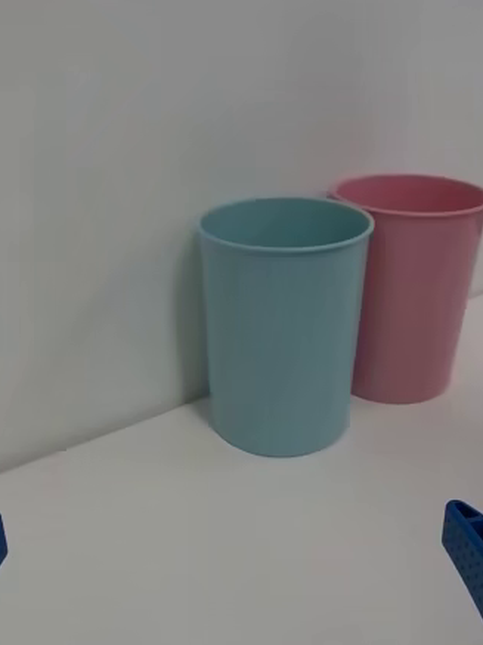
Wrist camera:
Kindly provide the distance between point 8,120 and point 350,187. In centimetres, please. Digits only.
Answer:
37.7
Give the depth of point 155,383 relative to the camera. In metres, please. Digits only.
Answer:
0.643
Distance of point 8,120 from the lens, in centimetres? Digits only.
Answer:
47.2
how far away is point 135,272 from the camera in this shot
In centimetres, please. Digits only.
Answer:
58.1
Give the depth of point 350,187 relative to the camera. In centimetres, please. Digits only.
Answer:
68.2
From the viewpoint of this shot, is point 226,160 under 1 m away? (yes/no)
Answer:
Yes.
